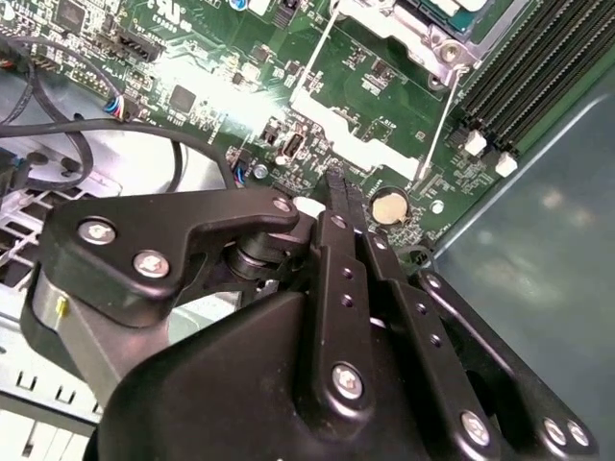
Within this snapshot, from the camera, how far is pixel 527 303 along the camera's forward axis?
0.735ft

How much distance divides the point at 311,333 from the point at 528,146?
17.7 cm

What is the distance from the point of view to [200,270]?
0.319 ft

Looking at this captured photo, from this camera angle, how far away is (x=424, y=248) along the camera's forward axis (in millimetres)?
223

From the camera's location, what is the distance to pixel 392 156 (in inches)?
7.93

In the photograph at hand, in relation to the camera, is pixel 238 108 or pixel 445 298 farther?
pixel 238 108

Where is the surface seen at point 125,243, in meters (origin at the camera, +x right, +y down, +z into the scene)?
(-0.034, 0.003, 0.073)

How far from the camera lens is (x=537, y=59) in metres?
0.17

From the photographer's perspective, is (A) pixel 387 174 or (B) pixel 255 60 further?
(A) pixel 387 174

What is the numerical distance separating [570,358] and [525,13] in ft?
0.73

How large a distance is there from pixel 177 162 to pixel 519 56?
177mm

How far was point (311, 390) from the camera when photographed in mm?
60

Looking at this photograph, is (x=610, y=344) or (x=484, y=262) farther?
(x=610, y=344)

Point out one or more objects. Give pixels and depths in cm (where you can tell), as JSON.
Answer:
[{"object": "cpu", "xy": [460, 7]}, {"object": "thin wire lever", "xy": [442, 123]}, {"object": "round coin battery", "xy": [389, 205], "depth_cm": 21.0}]

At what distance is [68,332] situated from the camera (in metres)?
0.07

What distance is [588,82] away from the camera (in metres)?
0.18

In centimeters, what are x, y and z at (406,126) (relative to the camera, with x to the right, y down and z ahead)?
(5.1, -5.2, 19.3)

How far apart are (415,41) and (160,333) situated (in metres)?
0.16
